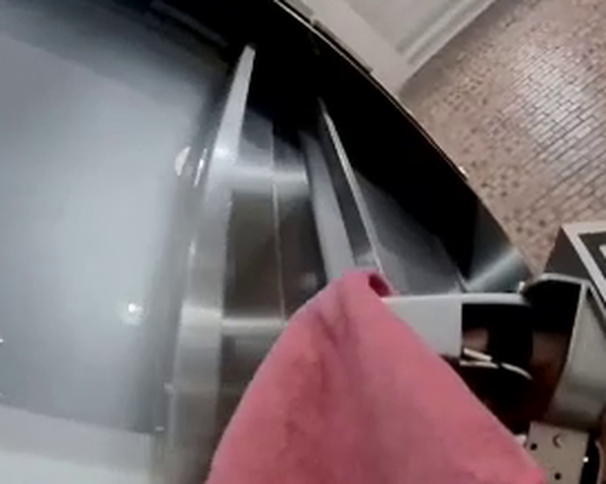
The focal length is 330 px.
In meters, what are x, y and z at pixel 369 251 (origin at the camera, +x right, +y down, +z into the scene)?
(0.099, 0.013, 0.502)

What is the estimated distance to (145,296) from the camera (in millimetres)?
310

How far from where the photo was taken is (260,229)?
0.497 m

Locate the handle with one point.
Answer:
[209, 307]

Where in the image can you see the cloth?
(362, 429)

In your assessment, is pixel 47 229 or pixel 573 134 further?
pixel 573 134

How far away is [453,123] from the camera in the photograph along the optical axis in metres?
2.581

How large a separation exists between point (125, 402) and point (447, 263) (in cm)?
112.9

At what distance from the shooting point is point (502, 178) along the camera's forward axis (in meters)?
1.984

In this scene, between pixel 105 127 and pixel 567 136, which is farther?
pixel 567 136

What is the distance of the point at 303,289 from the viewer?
1.488 ft

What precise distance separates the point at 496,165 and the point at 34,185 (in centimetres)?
236.2

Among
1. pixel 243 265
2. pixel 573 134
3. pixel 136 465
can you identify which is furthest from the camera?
pixel 573 134

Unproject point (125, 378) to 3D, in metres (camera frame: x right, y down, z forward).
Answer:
(-0.147, 0.102, 0.238)

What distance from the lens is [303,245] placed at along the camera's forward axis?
53.4 cm

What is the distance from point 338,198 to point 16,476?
1.970 feet

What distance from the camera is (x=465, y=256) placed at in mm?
1262

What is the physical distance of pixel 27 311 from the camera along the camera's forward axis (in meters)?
0.229

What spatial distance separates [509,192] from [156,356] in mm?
2158
